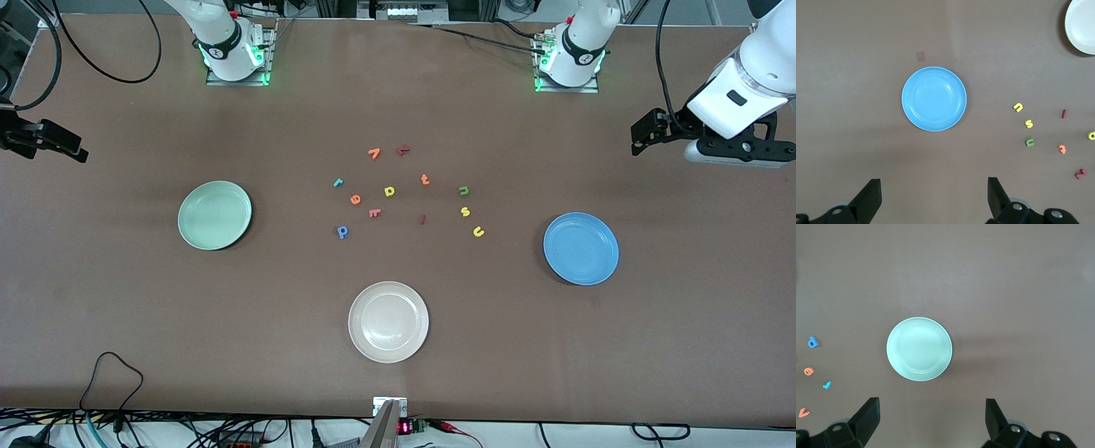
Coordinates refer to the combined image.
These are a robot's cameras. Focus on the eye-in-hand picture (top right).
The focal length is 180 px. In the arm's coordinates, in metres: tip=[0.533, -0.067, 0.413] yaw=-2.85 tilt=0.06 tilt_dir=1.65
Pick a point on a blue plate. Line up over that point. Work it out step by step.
Blue plate: pixel (935, 99)
Where the gripper would land: (945, 114)
Error right in the picture ~ -0.032 m
Error up in the picture ~ 0.049 m
Picture right, in the arm's axes = (cos(yaw), sin(yaw)) = (cos(-2.85), sin(-2.85)) = (-0.958, -0.287)
Picture up, in the arm's axes = (-sin(yaw), cos(yaw)) = (0.287, -0.958)
Move = error right * picture right + error up * picture up = -0.032 * (-0.958, -0.287) + 0.049 * (0.287, -0.958) = (0.045, -0.038) m
Target = tip + move = (0.533, -0.067) + (0.045, -0.038) = (0.578, -0.105) m
Length of the move = sqrt(0.045**2 + (-0.038)**2) = 0.059 m
Lined up already (within 0.02 m)? 0.059 >= 0.02, so no
